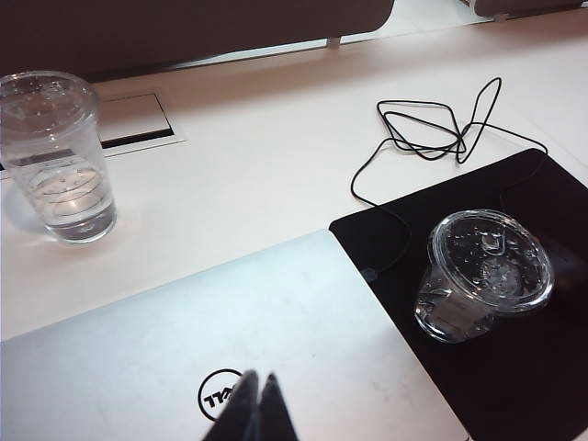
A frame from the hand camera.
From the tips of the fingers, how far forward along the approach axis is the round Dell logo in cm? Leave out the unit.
15.6
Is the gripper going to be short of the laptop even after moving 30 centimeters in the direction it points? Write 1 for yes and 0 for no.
0
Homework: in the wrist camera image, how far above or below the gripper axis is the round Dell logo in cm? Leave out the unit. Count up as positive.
-20.1
